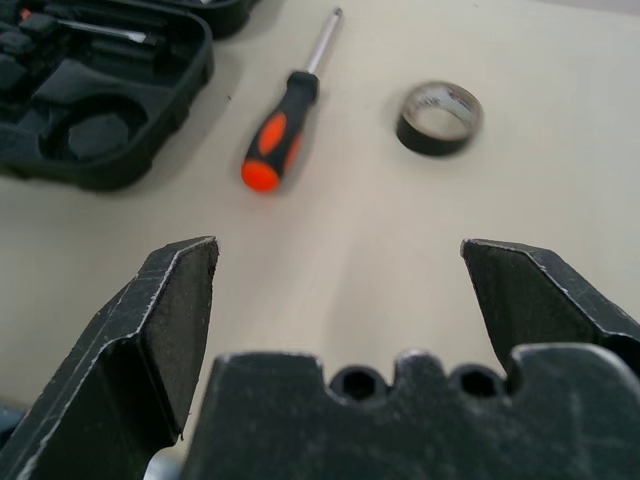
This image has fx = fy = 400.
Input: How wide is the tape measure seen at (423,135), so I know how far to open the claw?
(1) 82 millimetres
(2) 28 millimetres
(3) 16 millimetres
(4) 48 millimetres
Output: 4
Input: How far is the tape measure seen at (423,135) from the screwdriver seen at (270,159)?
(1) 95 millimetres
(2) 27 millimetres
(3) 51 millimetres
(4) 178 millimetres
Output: 1
